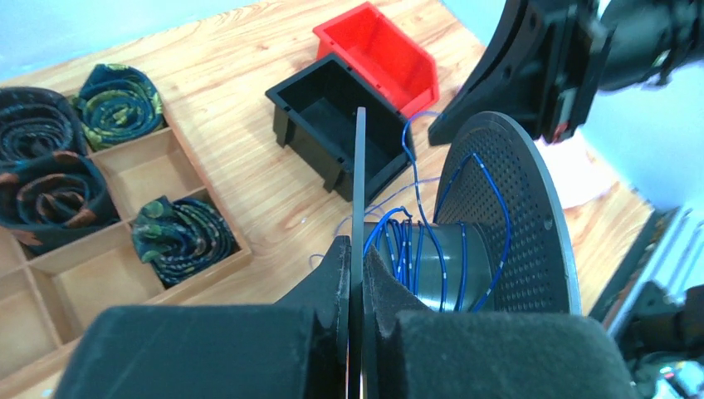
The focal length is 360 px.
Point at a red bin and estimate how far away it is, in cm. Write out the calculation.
Position in the image: (360, 33)
Endpoints: (328, 20), (438, 93)
Size in the image = √((438 - 328)² + (93 - 20)²) = 132 px
Real size ≈ 19.5 cm
Distance = focal length × real size / size in the image = 360 × 19.5 / 132 = 53.2 cm
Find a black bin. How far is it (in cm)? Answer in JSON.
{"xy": [316, 99], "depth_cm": 52.7}
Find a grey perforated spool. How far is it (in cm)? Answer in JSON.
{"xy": [536, 287], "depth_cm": 12.2}
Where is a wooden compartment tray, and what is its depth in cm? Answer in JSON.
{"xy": [62, 286], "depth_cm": 35.1}
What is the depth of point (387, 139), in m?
0.504
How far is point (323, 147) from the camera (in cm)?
41.6
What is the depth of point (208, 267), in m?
0.359
